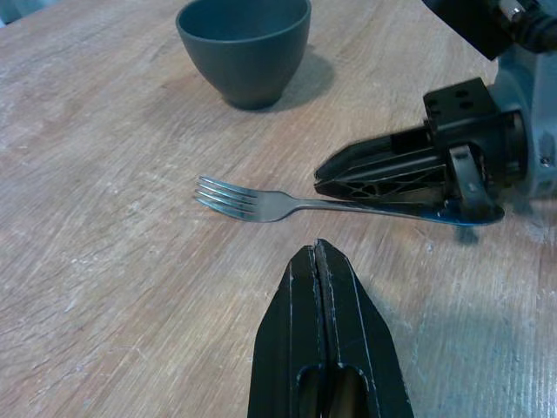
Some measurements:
Of the point at 407,84 and the point at 454,126, which lies nearer to the camera?
[1] the point at 407,84
[2] the point at 454,126
2
Checking: how far is the point at 540,15 from the point at 10,196?
[1] 0.09 m
[2] 0.05 m
[3] 0.16 m
[4] 0.30 m
4
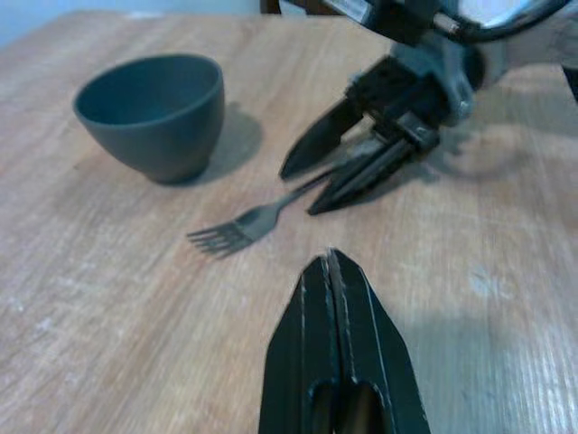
Of the point at 62,368 and the point at 328,312, which lies nearer to the camera?
[1] the point at 62,368
[2] the point at 328,312
2
Checking: how far is the point at 12,255 from the point at 62,368?
[1] 0.37 m
[2] 0.19 m
[3] 0.10 m
3
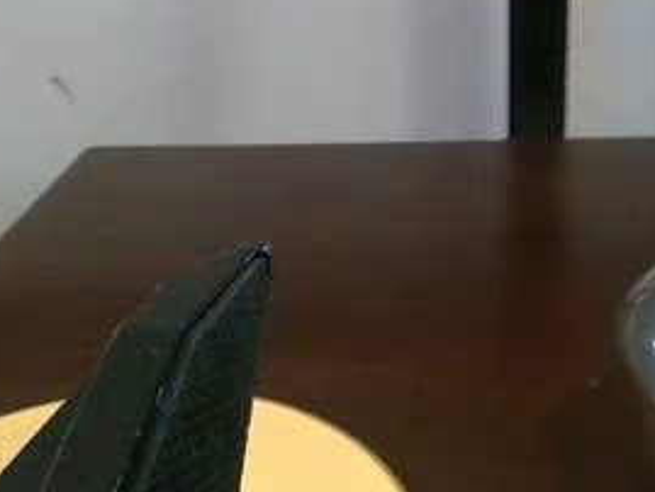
Of the point at 522,439 and the point at 208,349, which lies nearer to the camera?
[1] the point at 522,439
[2] the point at 208,349
2
Checking: how far is the point at 378,476 from the point at 203,278?
[1] 0.54 m
[2] 1.13 m
[3] 0.25 m
[4] 2.40 m
3
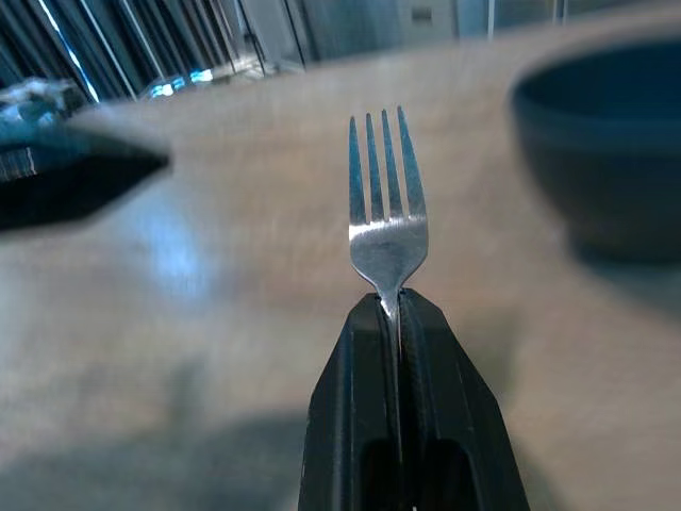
Of the point at 569,365 and the point at 395,377, which lies nearer to the camera?
[1] the point at 395,377
[2] the point at 569,365
1
Checking: how far is the point at 569,365 from the point at 395,377?
[1] 0.04 m
[2] 0.09 m
2
